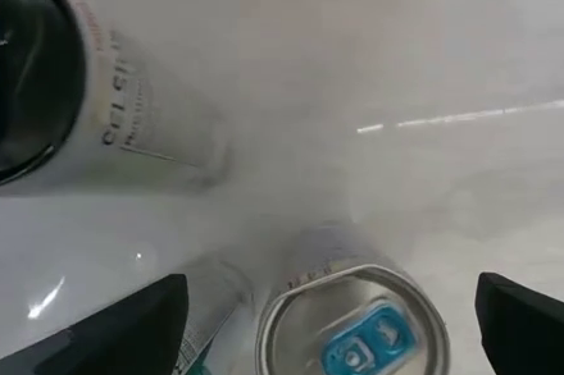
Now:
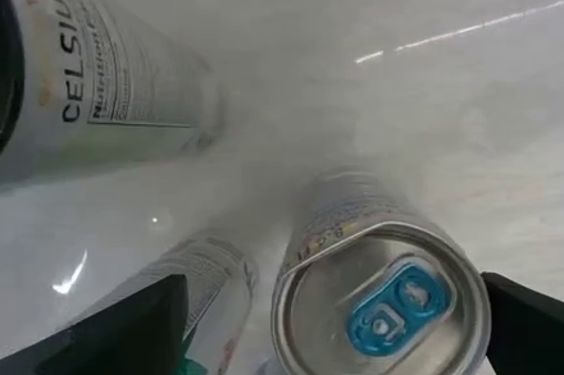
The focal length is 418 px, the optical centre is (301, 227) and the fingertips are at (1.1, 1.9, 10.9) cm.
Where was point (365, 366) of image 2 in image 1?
out of view
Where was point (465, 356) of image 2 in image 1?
out of view
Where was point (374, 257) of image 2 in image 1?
[354, 296]
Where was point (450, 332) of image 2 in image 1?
[413, 371]
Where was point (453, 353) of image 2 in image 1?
out of view
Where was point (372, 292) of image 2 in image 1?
[348, 326]
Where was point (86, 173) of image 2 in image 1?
[104, 191]
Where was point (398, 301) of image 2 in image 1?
[370, 337]
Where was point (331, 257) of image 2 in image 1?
[317, 291]
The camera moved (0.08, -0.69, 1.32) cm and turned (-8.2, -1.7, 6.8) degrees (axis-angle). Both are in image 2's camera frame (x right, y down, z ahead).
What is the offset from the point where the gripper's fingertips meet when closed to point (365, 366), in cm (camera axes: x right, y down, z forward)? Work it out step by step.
Match in image 1: out of view, so can't triangulate
Depth: about 10.2 cm
Right of the camera = (x - centre x) * depth / focal length = (365 - 301) * 10.2 / 418 = 1.6 cm
Down from the camera = (y - centre y) * depth / focal length = (366 - 227) * 10.2 / 418 = 3.4 cm
Offset = (right, down, depth) - fingertips = (1.6, 3.4, 10.2) - (1.1, 1.9, 10.9) = (0.5, 1.5, -0.7) cm
Would the fingertips close on that exact spot? maybe
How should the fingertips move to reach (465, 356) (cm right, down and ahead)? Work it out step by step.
Match in image 1: out of view, so can't triangulate
Depth: about 10.1 cm
Right of the camera = (x - centre x) * depth / focal length = (465 - 301) * 10.1 / 418 = 4.0 cm
Down from the camera = (y - centre y) * depth / focal length = (356 - 227) * 10.1 / 418 = 3.1 cm
Offset = (right, down, depth) - fingertips = (4.0, 3.1, 10.1) - (1.1, 1.9, 10.9) = (2.9, 1.2, -0.8) cm
Would the fingertips close on that exact spot? maybe
